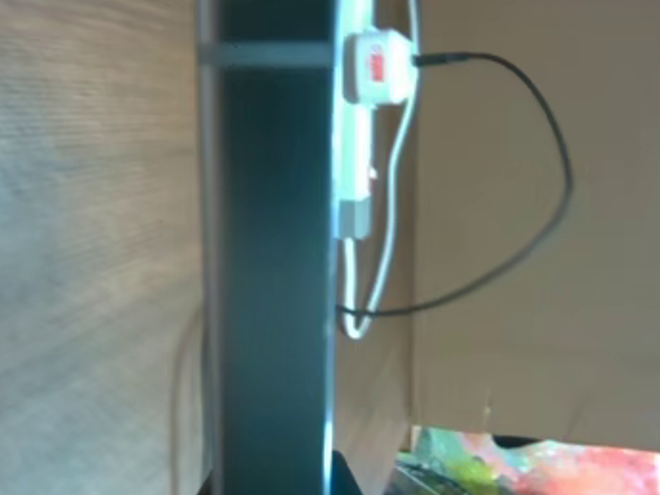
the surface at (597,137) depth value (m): 0.779
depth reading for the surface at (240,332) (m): 0.055
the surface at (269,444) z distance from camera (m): 0.057
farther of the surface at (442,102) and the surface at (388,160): surface at (442,102)
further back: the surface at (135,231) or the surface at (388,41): surface at (388,41)
